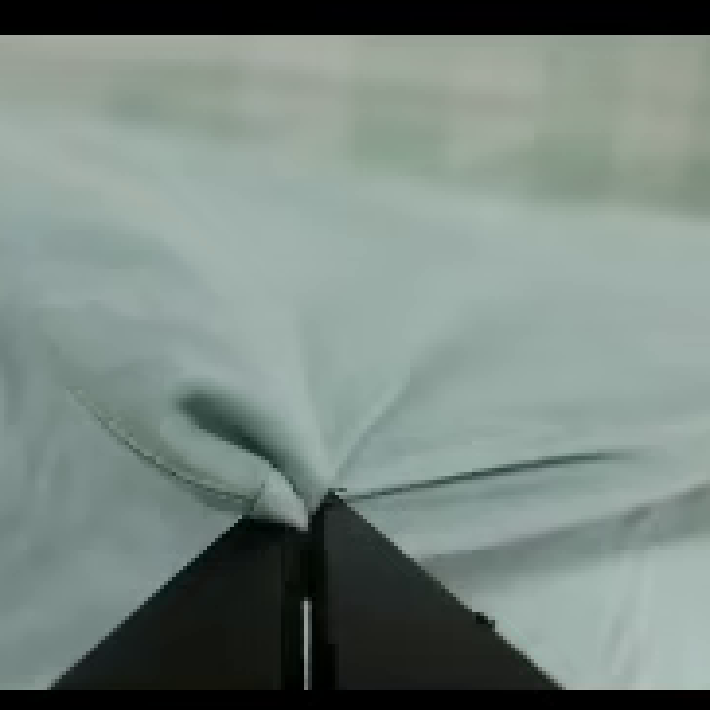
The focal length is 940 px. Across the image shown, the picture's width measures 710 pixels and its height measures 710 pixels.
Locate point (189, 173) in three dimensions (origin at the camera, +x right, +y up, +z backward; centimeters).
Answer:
(-4.9, 5.3, -27.5)

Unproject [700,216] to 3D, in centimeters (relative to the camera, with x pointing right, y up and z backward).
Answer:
(14.0, 5.6, -38.7)

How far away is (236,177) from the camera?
0.928ft

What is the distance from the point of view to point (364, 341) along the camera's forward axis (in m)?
0.321

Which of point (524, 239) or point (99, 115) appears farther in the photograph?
point (524, 239)

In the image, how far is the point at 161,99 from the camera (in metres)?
0.264

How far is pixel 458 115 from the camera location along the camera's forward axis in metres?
0.316

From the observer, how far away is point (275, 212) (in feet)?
0.960

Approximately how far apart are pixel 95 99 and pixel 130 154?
0.70 inches

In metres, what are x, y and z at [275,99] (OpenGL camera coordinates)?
(-0.024, 0.076, -0.281)

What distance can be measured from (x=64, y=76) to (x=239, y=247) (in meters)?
0.071

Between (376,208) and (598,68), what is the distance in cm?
10.4

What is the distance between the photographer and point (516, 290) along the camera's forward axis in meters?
0.346

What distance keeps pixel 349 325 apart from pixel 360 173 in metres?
0.050

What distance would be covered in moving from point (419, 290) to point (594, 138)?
9.1cm

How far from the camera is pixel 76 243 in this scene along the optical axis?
0.263 metres

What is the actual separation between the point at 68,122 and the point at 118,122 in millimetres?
14

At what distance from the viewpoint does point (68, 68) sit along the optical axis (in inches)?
9.80

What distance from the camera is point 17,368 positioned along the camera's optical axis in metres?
0.266

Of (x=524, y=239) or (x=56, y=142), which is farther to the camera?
(x=524, y=239)
